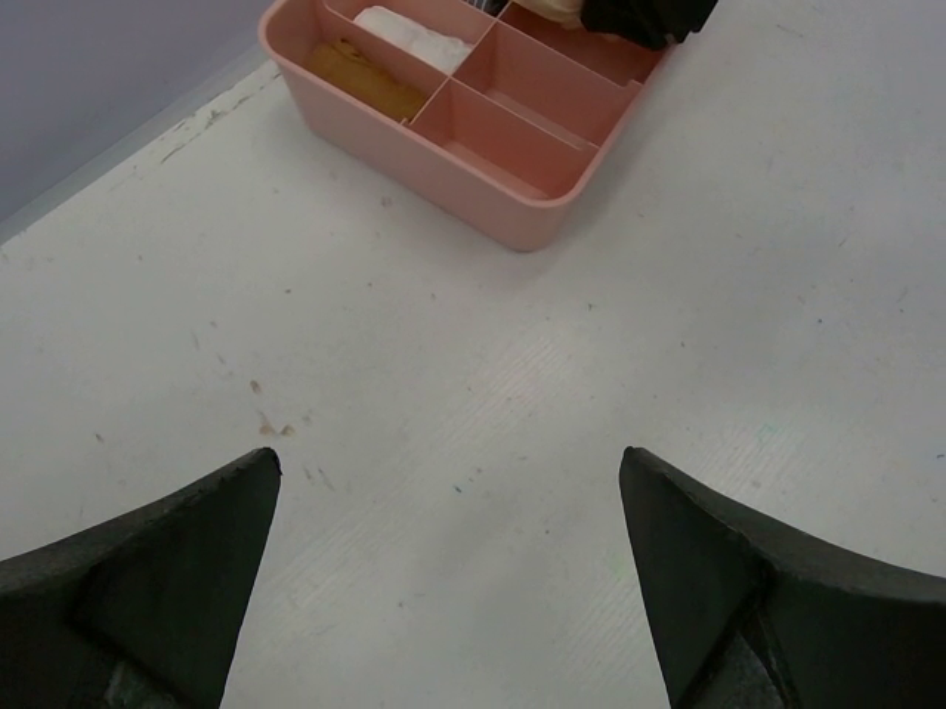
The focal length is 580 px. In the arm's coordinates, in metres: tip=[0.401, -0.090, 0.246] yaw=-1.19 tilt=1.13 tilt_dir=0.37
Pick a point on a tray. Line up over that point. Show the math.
Tray: pixel (510, 136)
Where the gripper would land: (458, 499)
Gap right in the picture ≈ 0.034 m
Gap up in the picture ≈ 0.242 m
Picture right, in the arm's axes = (cos(yaw), sin(yaw)) = (cos(-1.19), sin(-1.19)) = (0.372, -0.928)
Picture up, in the arm's axes = (-sin(yaw), cos(yaw)) = (0.928, 0.372)
Move = gap right · picture right + gap up · picture up = 0.034 · (0.372, -0.928) + 0.242 · (0.928, 0.372) = (0.237, 0.058) m
Goal = tip + move = (0.401, -0.090) + (0.237, 0.058) = (0.638, -0.032) m
Length of the move = √(0.237² + 0.058²) = 0.244 m
Already lined up (within 0.02 m)? 0.244 ≥ 0.02, so no
